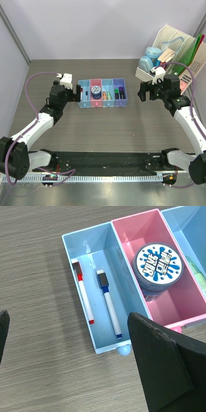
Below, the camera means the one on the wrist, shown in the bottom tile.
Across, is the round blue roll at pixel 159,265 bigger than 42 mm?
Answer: yes
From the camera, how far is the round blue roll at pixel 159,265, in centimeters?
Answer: 25.4 cm
